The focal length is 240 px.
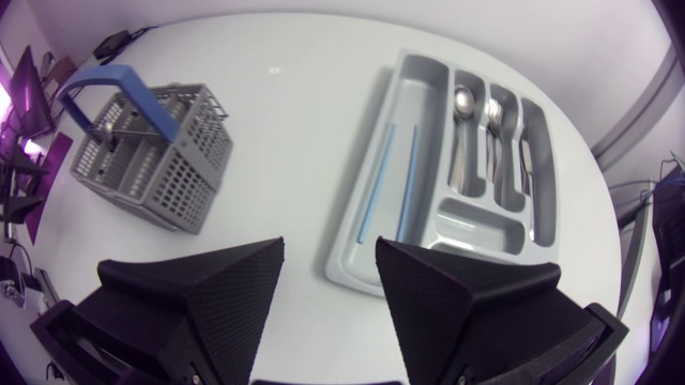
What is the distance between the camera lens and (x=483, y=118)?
30.5 centimetres

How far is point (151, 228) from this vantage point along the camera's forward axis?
27.6cm

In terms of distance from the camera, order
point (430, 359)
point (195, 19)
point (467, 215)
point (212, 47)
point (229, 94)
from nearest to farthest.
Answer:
point (430, 359) → point (467, 215) → point (229, 94) → point (212, 47) → point (195, 19)

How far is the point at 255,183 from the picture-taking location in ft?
0.998

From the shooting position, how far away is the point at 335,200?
0.954ft

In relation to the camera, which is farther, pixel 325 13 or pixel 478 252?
pixel 325 13

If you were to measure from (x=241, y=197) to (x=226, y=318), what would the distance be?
24.9cm

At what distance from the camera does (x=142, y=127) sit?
0.912ft

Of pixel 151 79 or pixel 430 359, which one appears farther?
pixel 151 79

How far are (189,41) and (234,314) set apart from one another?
72.5 centimetres

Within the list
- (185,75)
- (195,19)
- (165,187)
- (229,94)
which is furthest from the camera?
(195,19)

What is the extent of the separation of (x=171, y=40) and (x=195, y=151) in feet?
2.042

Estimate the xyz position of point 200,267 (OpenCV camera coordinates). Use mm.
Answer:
(-39, 26, 61)

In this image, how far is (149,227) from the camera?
27.7cm

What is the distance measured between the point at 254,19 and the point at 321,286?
65.2 cm

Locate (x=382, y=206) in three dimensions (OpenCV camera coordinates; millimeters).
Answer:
(59, 32, 284)

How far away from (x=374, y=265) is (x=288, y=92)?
295 mm

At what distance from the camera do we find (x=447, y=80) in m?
0.315

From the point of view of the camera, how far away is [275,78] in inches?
15.71

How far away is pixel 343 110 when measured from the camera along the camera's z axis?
357mm

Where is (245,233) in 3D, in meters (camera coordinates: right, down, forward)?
(-0.104, 0.064, 0.274)

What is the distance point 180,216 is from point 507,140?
18.15 inches
